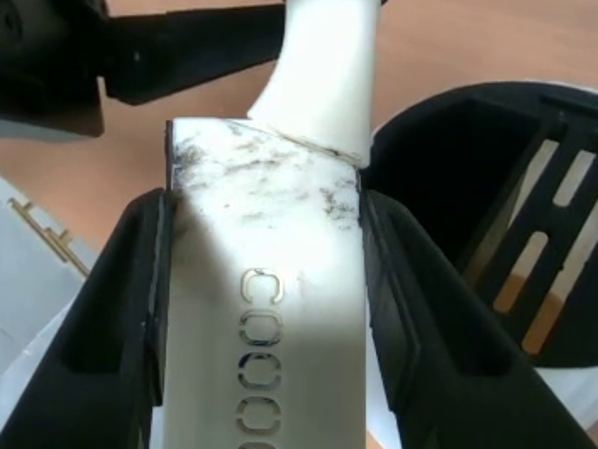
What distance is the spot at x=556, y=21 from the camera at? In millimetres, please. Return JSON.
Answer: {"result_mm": 622}
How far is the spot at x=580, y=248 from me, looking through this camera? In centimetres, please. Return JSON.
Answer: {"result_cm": 24.0}
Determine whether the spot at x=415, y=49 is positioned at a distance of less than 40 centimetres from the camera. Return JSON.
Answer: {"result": false}
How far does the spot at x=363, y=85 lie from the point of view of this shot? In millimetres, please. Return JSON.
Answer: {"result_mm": 145}
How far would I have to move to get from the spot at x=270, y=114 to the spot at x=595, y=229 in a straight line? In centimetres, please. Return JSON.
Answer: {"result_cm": 16.6}
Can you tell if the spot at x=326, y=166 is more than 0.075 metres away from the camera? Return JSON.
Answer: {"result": true}
